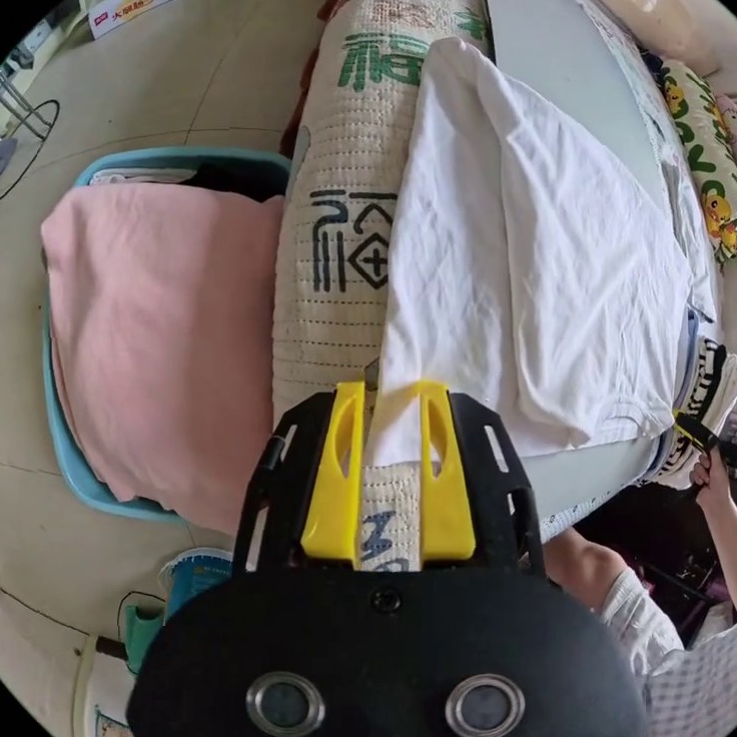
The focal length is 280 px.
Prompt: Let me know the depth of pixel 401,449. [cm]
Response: around 20.3 cm

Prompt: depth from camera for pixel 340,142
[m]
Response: around 0.193 m

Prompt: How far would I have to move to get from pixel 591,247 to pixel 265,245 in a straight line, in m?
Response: around 0.362 m

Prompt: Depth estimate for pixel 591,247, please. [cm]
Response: around 23.9 cm

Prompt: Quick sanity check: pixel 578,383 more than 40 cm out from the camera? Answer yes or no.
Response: no

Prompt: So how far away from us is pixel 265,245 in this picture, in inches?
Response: around 10.8 in

